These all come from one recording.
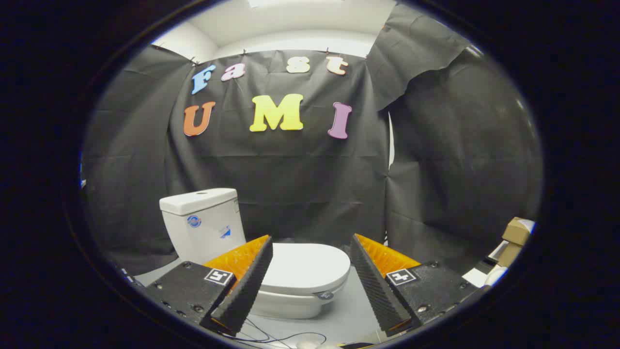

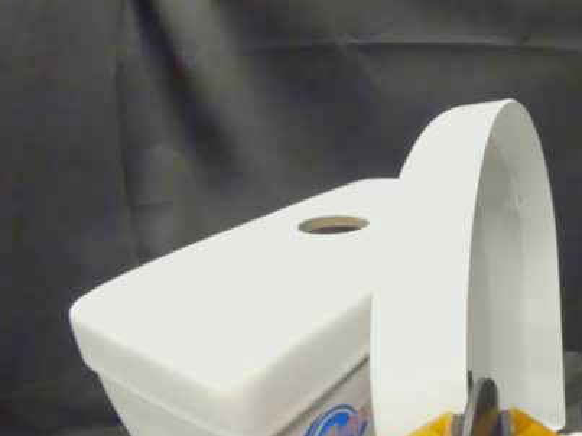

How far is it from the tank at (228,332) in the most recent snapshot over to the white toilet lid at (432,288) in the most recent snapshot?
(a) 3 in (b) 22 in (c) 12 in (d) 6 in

a

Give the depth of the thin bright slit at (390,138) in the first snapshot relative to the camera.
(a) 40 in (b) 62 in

a

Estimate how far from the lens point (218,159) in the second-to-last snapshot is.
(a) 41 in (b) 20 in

a

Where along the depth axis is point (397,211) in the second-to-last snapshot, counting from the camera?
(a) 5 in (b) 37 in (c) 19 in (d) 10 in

b

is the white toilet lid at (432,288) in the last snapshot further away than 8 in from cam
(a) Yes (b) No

b

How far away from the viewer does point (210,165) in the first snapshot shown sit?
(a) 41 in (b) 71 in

a

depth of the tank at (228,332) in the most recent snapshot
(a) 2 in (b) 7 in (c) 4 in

b

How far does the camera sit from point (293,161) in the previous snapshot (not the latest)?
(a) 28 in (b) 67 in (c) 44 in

c

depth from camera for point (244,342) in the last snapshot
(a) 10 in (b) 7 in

b

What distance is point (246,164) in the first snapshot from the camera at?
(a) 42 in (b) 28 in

a

